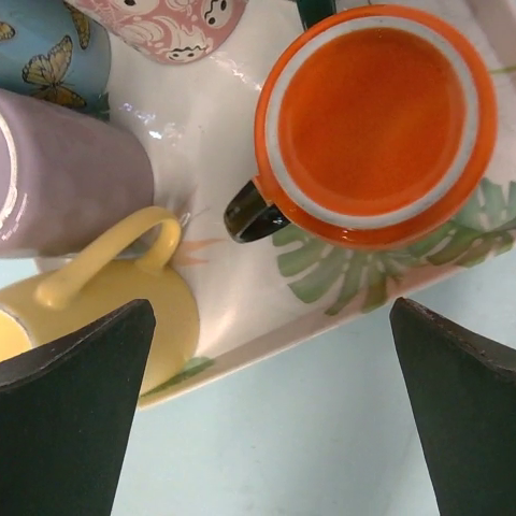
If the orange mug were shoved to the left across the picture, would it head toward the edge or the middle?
The middle
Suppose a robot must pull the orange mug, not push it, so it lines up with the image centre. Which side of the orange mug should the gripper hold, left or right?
Left
